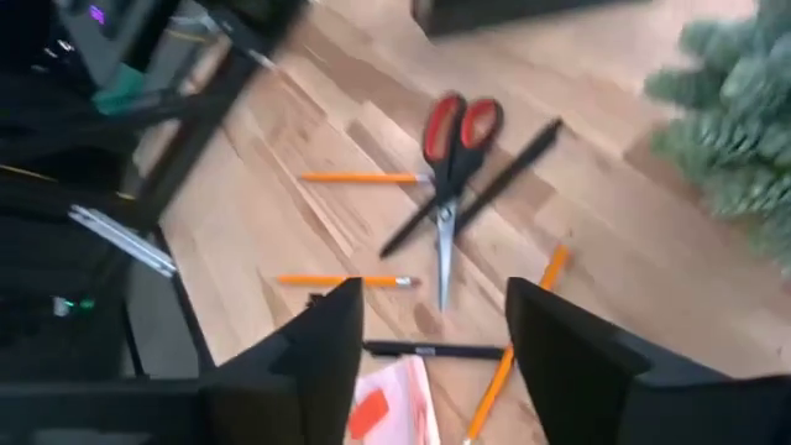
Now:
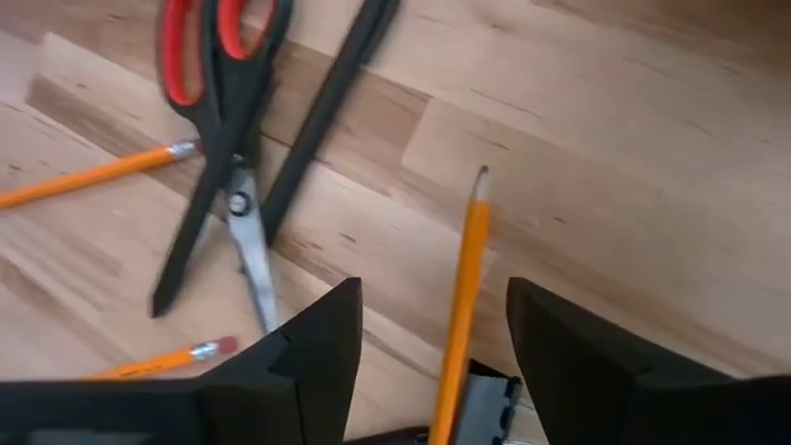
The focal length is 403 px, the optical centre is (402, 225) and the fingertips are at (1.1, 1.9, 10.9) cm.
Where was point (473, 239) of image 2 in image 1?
[554, 264]
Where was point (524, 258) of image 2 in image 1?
[580, 282]
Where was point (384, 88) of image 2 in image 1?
[535, 179]
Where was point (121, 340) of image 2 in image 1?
[359, 265]
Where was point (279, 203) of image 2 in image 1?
[465, 220]
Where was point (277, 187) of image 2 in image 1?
[466, 212]
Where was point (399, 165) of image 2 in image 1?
[532, 219]
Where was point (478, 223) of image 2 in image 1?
[559, 257]
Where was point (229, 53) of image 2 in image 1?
[462, 140]
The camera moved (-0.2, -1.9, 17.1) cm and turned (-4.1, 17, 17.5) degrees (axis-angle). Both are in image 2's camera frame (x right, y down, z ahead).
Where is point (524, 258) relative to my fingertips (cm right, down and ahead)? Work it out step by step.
In image 1: (580, 282)
Lens distortion: small
Corrected for the turn = (580, 282) rotated by (4.1, -17, -17.5) degrees = (455, 216)
Shift in x = 455 - 524 = -69 px
Pixels from centre = 455 - 402 = 53 px
Depth = (focal length * move right - pixels from centre * move ahead) / shift = (403 * (-0.2) - 53 * 17.1) / (-69) = (-80.6 - 906.3) / (-69) = -986.9 / (-69) = 14.3 cm
Right of the camera = (x - centre x) * depth / focal length = (524 - 402) * 14.3 / 403 = 4.3 cm
Down from the camera = (y - centre y) * depth / focal length = (258 - 225) * 14.3 / 403 = 1.2 cm
From the fingertips = (right, down, depth) - fingertips = (4.3, 1.2, 14.3) - (1.1, 1.9, 10.9) = (3.2, -0.7, 3.4) cm
Would closing now pinch that exact spot? no
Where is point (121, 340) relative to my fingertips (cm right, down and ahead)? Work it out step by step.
In image 1: (359, 265)
Lens distortion: small
Corrected for the turn = (359, 265) rotated by (4.1, -17, -17.5) degrees = (244, 269)
Shift in x = 244 - 121 = 123 px
Pixels from centre = 244 - 402 = -158 px
Depth = (focal length * move right - pixels from centre * move ahead) / shift = (403 * (-0.2) - (-158) * 17.1) / 123 = (-80.6 - (-2701.8)) / 123 = 2621.2 / 123 = 21.3 cm
Right of the camera ≈ -15.0 cm
Down from the camera ≈ 6.2 cm
From the fingertips = (right, down, depth) - fingertips = (-15.0, 6.2, 21.3) - (1.1, 1.9, 10.9) = (-16.1, 4.3, 10.4) cm
Would closing now pinch that exact spot? no
